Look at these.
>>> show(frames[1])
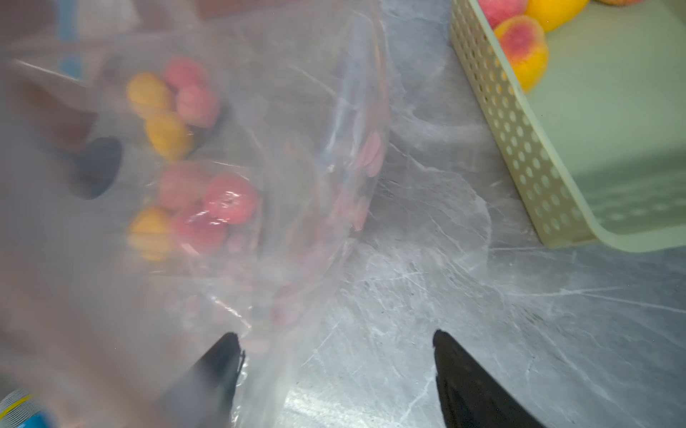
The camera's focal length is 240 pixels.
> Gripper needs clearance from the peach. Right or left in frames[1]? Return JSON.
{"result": "left"}
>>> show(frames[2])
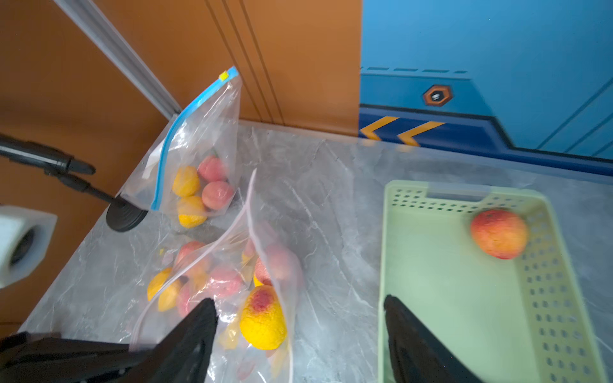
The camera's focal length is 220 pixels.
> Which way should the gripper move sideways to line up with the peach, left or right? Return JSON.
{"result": "right"}
